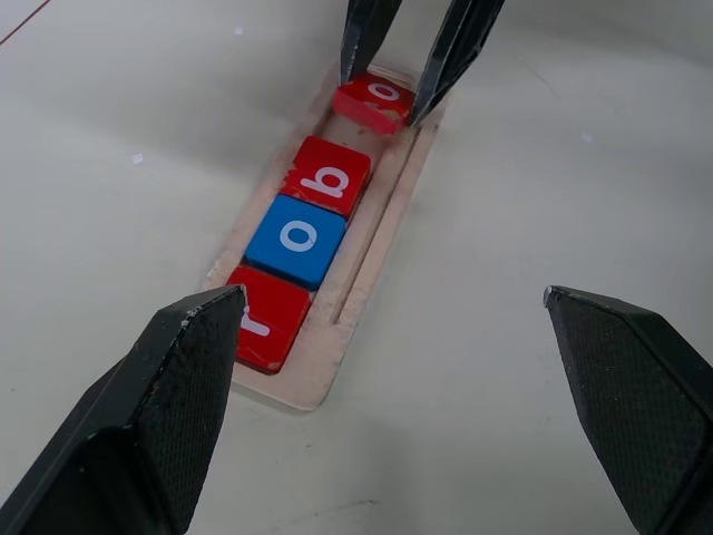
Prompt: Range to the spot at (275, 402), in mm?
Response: 142 mm.

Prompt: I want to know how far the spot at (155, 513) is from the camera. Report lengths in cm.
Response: 6.3 cm.

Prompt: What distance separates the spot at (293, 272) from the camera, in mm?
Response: 163 mm.

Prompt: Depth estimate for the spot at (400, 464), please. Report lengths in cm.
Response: 13.7 cm.

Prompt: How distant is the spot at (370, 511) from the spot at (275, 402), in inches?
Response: 1.7 in.

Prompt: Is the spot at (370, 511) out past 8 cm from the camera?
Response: Yes.

